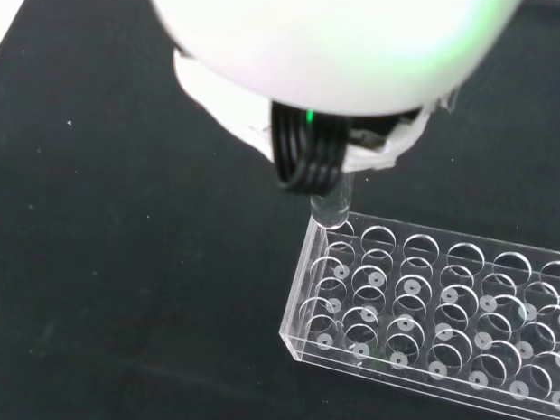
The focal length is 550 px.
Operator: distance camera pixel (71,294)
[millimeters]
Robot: I'd say 396 mm.
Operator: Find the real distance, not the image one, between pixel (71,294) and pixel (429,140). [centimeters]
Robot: Straight line: 28.6 cm.
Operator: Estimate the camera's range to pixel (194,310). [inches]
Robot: Maybe 15.0 in.
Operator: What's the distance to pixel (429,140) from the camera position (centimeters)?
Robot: Roughly 41.9 cm.
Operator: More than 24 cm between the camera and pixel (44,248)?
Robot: yes
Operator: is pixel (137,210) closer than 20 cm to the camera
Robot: no
